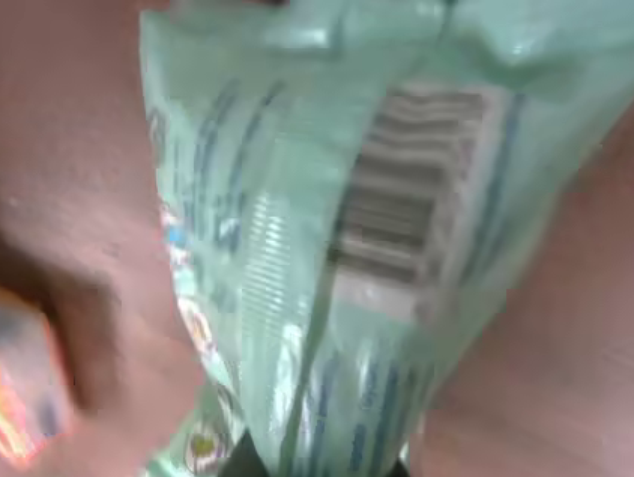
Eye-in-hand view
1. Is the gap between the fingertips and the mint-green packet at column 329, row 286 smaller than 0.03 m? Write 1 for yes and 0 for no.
0
